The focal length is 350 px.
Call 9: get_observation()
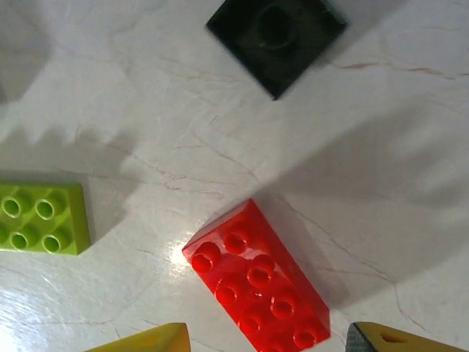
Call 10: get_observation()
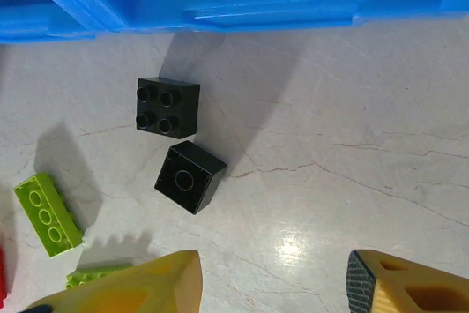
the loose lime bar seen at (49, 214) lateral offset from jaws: Left by 17.4 cm.
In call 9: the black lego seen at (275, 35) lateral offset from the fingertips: Right by 0.2 cm.
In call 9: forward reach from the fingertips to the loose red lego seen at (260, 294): 4.0 cm.
